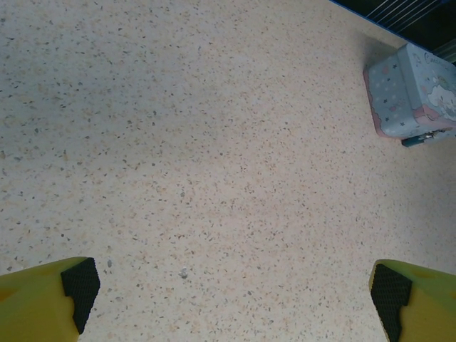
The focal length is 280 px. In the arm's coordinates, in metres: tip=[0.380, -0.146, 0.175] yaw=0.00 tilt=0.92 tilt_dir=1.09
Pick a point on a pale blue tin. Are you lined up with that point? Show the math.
Pale blue tin: pixel (410, 96)
Where the gripper would land if lowered straight down: (130, 263)
Gap right in the picture ≈ 0.359 m
Gap up in the picture ≈ 0.235 m
Picture right, in the arm's axes = (cos(yaw), sin(yaw)) = (cos(0.00), sin(0.00)) = (1.000, 0.000)
Picture up, in the arm's axes = (-sin(yaw), cos(yaw)) = (0.000, 1.000)
Move = gap right * picture right + gap up * picture up = 0.359 * (1.000, 0.000) + 0.235 * (0.000, 1.000) = (0.359, 0.235) m
Target = tip + move = (0.380, -0.146) + (0.359, 0.235) = (0.739, 0.089) m
Distance to move = sqrt(0.359^2 + 0.235^2) = 0.429 m
Lined up (within 0.02 m)? 0.429 >= 0.02, so no
